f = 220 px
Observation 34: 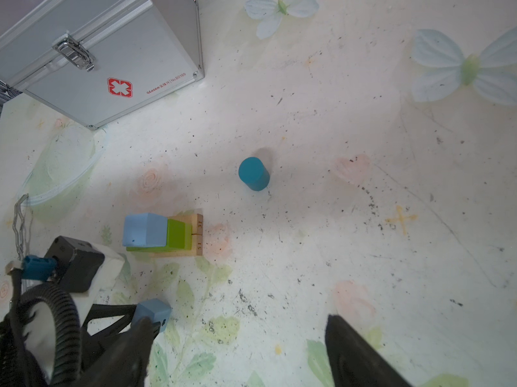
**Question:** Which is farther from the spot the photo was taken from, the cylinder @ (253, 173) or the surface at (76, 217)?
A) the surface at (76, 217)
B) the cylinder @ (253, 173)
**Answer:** A

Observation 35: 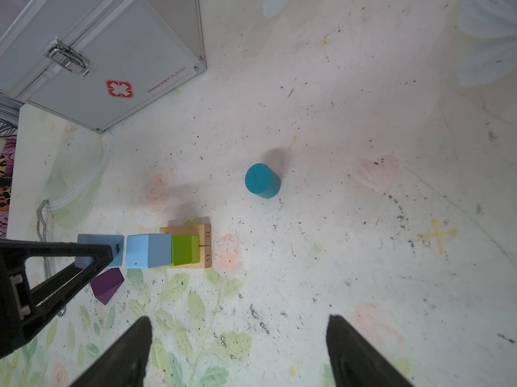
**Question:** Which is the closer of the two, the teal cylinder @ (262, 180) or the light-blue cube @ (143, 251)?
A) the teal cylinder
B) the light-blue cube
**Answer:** B

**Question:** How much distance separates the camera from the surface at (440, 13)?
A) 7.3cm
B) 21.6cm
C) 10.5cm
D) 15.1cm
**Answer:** B

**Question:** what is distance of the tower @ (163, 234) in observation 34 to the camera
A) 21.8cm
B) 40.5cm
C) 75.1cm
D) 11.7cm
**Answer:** A

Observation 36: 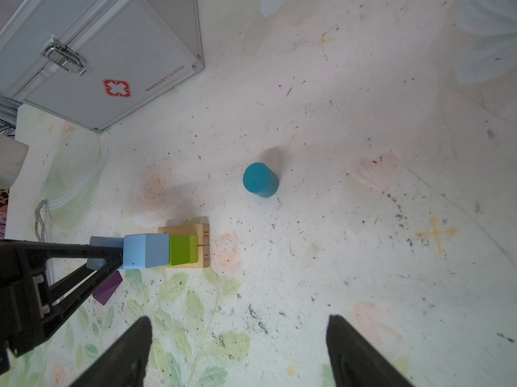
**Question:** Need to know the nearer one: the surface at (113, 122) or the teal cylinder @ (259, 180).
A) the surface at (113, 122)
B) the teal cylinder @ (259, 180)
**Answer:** B

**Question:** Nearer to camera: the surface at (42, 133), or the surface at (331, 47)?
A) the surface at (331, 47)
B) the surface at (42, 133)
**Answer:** A

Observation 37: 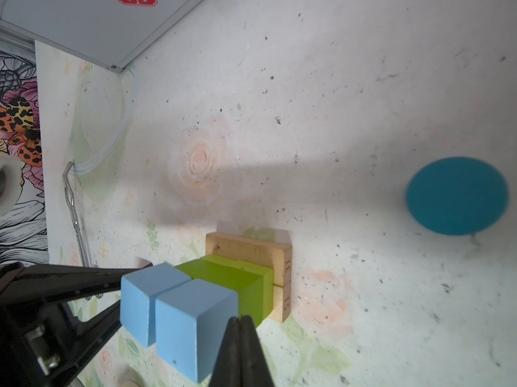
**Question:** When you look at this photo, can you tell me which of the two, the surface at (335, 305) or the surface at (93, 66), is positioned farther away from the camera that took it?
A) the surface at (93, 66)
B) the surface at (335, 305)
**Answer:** A

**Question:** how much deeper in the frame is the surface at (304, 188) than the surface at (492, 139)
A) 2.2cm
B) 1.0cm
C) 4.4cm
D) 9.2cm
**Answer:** C

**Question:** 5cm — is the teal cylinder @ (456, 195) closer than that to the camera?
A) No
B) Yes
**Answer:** A

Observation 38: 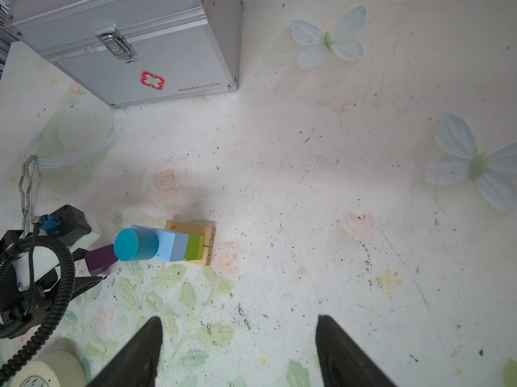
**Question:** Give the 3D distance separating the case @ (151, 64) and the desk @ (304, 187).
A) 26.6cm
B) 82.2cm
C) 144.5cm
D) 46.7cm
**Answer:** A

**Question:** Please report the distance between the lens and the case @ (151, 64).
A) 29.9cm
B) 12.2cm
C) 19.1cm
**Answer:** A

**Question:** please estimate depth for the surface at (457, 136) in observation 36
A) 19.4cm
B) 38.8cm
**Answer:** A

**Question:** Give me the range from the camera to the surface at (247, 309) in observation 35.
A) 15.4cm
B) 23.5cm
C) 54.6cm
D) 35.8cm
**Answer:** B

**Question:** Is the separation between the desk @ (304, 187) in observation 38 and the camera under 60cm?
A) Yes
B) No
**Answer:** A

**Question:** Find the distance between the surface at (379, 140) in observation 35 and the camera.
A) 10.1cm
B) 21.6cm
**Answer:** B

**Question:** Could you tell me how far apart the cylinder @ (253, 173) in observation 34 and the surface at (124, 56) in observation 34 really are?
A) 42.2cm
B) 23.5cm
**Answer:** B

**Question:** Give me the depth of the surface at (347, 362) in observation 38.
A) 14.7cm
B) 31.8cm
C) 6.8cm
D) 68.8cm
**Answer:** C

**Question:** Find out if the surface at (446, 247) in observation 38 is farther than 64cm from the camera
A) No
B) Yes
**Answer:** A

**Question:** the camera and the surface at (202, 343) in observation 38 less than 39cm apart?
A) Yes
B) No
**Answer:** A

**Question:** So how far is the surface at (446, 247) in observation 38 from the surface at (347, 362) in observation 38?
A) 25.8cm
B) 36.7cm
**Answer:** A

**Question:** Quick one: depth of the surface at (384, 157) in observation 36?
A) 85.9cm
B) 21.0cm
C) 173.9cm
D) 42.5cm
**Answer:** B

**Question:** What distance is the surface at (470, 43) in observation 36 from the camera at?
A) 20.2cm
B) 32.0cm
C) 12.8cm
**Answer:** A

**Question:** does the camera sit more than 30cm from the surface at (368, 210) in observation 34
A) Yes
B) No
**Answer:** B

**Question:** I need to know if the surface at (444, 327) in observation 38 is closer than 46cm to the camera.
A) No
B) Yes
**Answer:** B

